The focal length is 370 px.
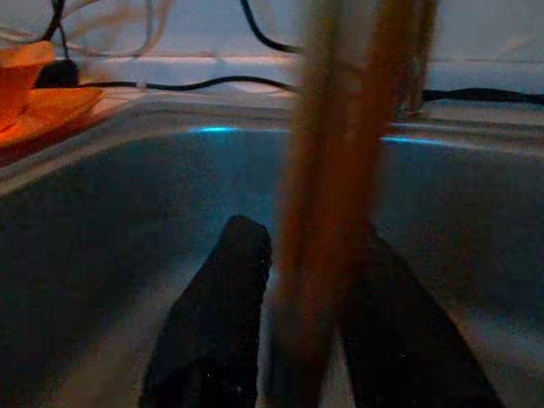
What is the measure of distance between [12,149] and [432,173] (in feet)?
1.05

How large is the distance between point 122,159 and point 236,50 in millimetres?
174

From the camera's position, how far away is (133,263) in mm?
321

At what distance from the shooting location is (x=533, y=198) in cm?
25.3

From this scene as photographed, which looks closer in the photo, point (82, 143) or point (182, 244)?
point (82, 143)

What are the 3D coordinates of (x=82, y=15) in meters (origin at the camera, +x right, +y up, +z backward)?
(-0.216, 0.214, -0.412)

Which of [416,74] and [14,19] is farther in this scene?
[14,19]

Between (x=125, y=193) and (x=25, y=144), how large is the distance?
0.08 metres

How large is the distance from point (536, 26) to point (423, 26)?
4.01 inches

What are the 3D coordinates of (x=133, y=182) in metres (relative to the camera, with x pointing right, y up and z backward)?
(-0.116, 0.018, -0.307)

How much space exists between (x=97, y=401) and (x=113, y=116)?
24.1 centimetres

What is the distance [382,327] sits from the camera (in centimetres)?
6.3

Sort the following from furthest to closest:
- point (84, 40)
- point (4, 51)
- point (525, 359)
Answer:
point (84, 40) > point (4, 51) > point (525, 359)

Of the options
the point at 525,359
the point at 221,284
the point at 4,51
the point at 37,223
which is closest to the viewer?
the point at 221,284

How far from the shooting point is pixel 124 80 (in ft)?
1.43

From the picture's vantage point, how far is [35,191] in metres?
0.25

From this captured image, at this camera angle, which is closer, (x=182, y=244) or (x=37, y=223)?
(x=37, y=223)

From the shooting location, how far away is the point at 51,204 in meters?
0.26

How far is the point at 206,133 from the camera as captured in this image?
0.32 m

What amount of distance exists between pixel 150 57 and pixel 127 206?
0.21m

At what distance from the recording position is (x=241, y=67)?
0.39 m

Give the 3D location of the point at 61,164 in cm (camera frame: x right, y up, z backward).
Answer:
(-15.5, 2.9, -26.7)

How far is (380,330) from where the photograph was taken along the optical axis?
0.06 m
